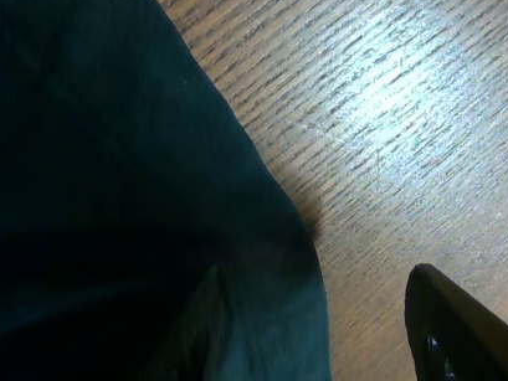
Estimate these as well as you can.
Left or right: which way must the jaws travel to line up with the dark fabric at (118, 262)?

left

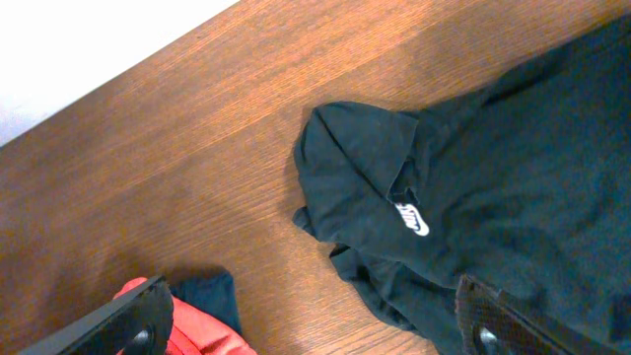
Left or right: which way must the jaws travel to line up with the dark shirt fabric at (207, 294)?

left

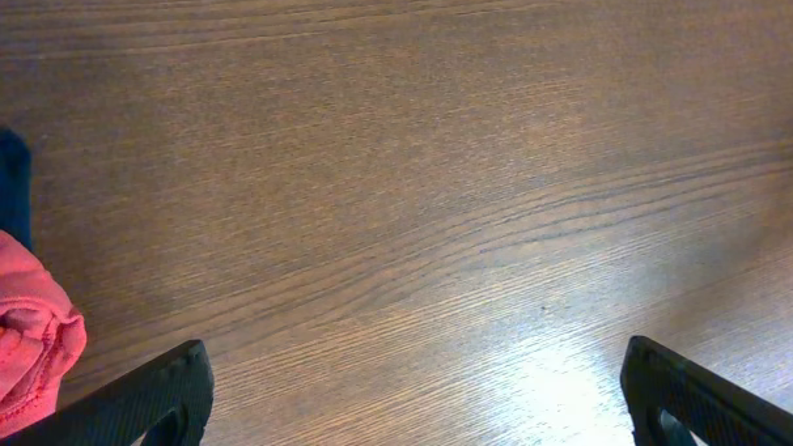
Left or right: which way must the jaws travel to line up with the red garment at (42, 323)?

left

